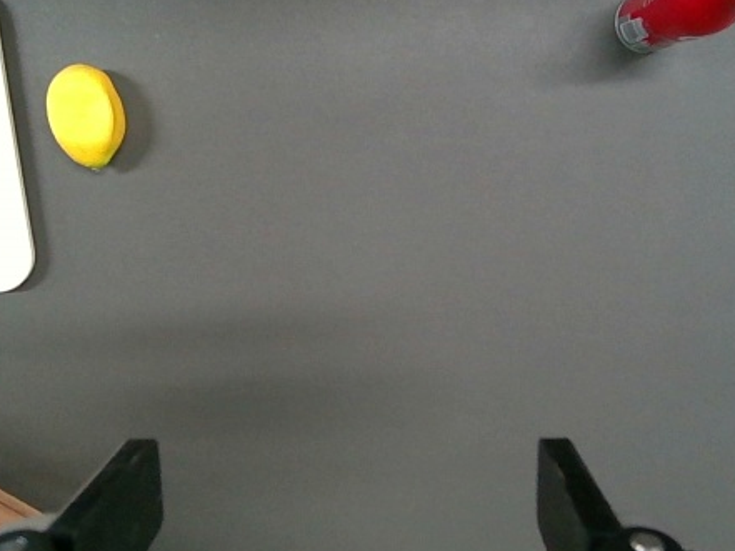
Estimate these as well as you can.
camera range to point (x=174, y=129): 56.2 cm
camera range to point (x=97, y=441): 62.8 cm
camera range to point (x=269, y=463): 63.2 cm
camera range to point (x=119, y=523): 12.5 cm
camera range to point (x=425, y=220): 57.8 cm
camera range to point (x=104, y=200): 57.7 cm
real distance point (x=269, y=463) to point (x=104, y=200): 29.1 cm
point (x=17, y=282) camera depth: 59.0 cm
